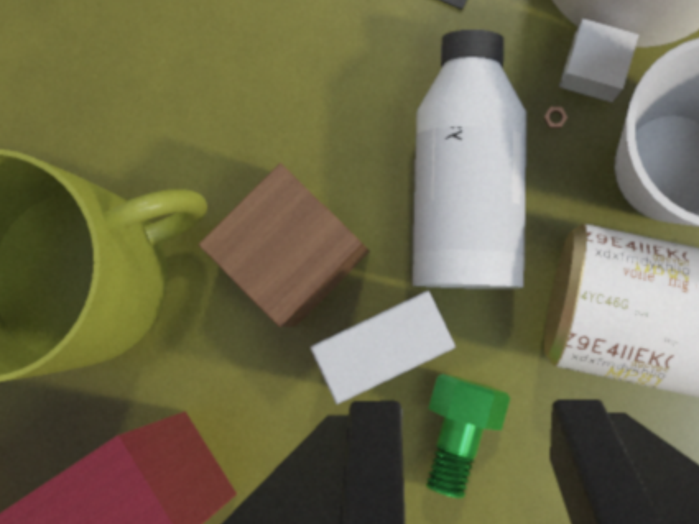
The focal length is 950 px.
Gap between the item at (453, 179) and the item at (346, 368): 0.4 cm
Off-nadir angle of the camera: 6°
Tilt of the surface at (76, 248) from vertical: 90°
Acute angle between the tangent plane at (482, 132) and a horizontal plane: 10°
